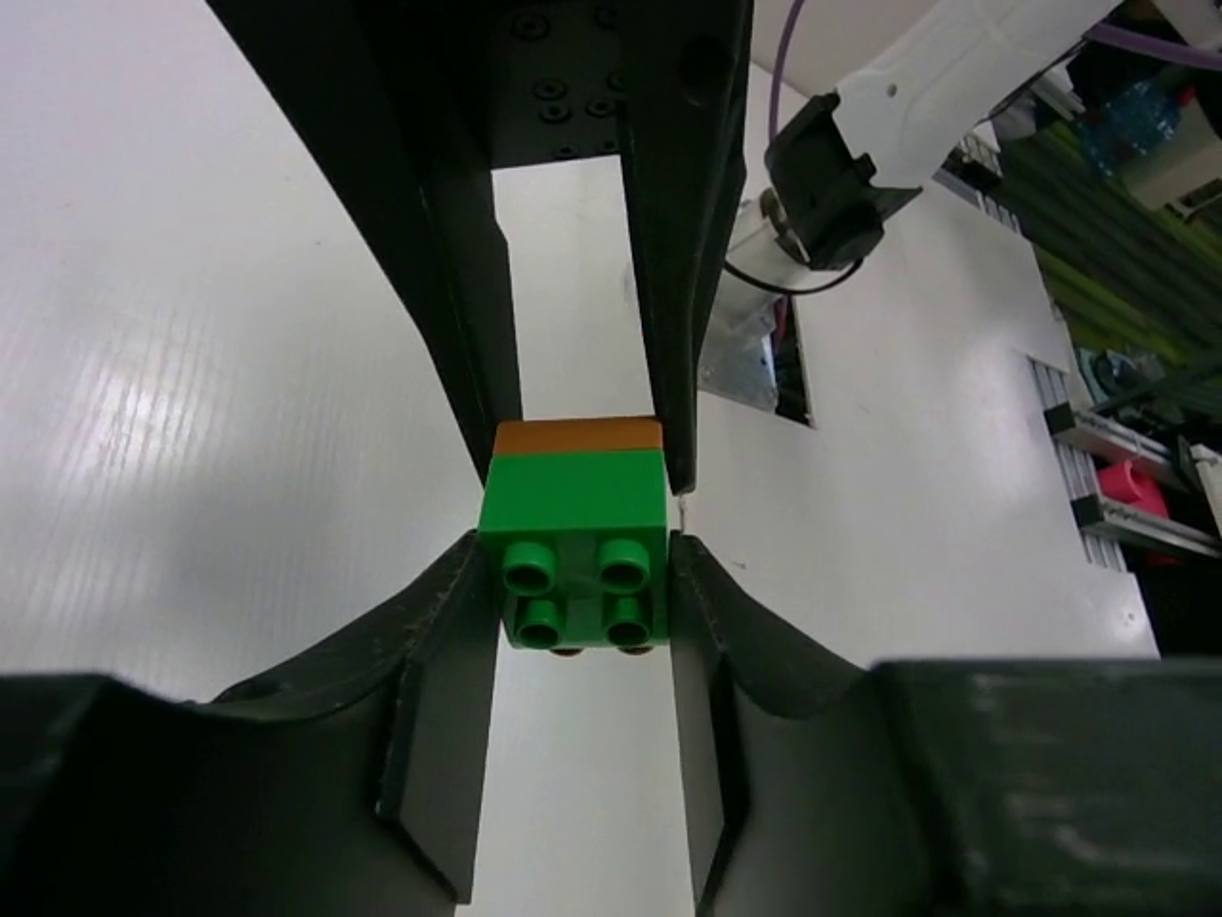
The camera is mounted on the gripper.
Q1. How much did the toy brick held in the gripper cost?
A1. Can't tell from the photo

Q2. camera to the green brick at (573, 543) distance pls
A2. Roughly 0.13 m.

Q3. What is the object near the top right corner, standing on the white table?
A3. A white and black robot arm

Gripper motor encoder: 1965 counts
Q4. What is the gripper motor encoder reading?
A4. 1965 counts

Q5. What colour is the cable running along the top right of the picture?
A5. The cable is purple.

